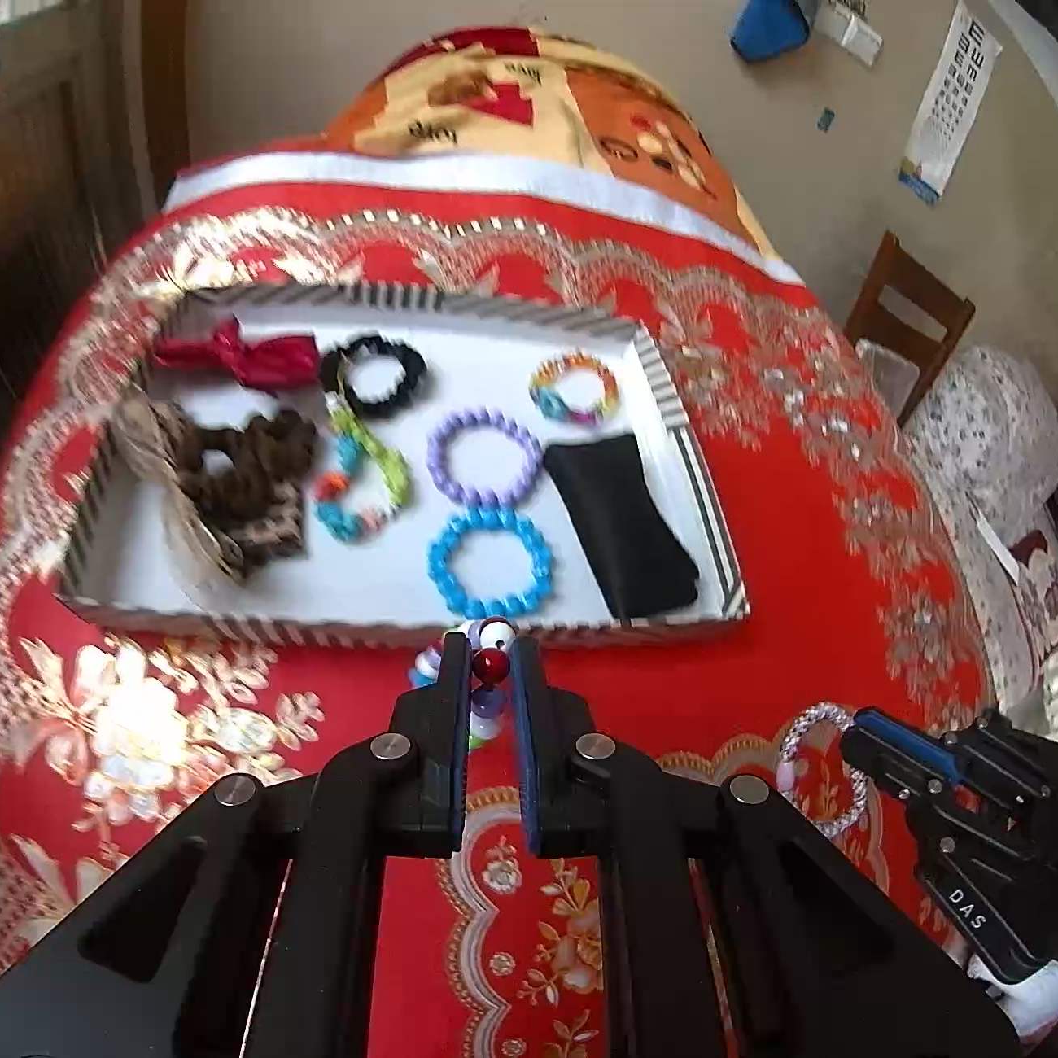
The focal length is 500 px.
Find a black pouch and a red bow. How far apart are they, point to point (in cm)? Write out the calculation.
Black pouch: at (620, 526), depth ≈ 24.4 cm
Red bow: at (242, 359), depth ≈ 25.6 cm
Difference across the image ≈ 23.1 cm
Depth difference = 25.6 - 24.4 = 1.2 cm
Straight-line distance = √(difference across the image² + depth difference²) = √(23.1² + 1.2²) = 23.1 cm
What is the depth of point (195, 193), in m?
0.329
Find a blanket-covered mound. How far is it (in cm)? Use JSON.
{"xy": [535, 107], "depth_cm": 40.5}
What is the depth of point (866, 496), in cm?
36.4
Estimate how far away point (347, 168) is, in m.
0.352
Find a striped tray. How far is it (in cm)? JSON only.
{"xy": [404, 631], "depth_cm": 19.3}
